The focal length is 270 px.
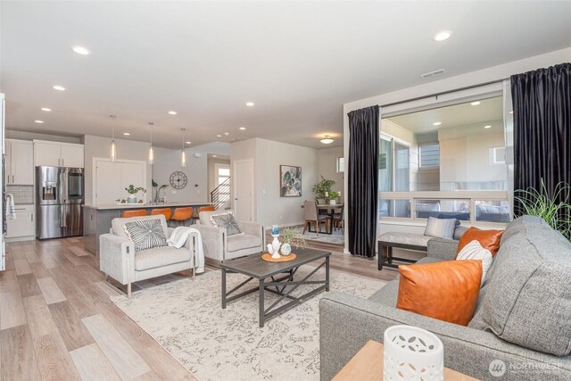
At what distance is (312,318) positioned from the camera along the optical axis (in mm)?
2477

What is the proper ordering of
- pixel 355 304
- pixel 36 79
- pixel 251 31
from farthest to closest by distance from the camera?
pixel 36 79, pixel 251 31, pixel 355 304

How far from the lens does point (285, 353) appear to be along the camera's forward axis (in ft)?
6.43

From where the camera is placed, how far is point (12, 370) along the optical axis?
5.84 ft

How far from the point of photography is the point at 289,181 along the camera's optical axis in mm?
8820

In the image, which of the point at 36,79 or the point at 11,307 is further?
the point at 36,79

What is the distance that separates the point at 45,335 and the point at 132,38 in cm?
282

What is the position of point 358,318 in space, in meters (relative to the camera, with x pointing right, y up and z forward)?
(0.31, -0.55, 1.16)

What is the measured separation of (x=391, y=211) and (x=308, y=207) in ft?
9.28

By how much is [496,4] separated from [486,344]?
2.81 m

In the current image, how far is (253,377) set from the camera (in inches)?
67.5

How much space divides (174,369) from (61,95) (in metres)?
4.74

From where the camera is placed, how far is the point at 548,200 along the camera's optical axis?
312 cm

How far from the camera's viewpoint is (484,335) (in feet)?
3.04

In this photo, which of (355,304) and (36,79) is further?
(36,79)

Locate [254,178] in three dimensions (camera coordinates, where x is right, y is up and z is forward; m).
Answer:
(-0.88, 0.36, 7.80)

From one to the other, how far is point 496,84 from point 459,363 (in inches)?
158

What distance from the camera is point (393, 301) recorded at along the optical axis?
1.73 metres

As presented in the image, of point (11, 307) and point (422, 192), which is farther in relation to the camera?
point (422, 192)

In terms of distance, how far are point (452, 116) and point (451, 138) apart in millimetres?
350

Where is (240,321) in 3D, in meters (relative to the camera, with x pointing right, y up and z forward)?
(-0.40, -1.17, 2.42)

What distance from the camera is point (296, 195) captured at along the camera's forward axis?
9133 millimetres

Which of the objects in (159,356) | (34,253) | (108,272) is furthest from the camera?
(34,253)
